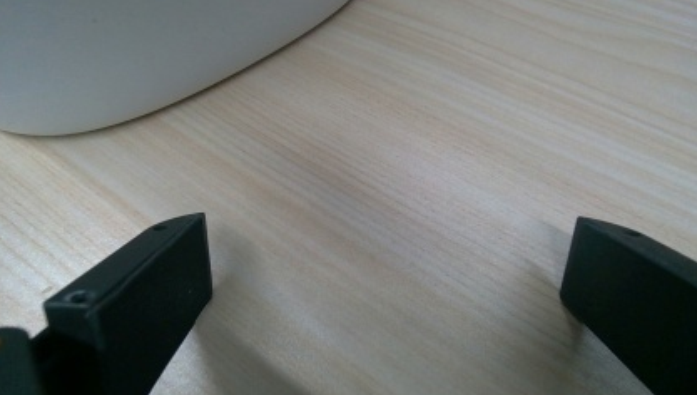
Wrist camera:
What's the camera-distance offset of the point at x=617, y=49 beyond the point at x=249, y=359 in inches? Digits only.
1.9
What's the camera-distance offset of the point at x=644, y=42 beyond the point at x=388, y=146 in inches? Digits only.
0.8
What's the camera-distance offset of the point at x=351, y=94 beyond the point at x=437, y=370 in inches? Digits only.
1.6
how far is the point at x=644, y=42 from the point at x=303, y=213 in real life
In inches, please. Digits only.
5.9
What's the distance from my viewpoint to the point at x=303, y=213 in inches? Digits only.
4.4
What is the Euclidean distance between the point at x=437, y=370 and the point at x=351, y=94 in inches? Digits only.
3.7
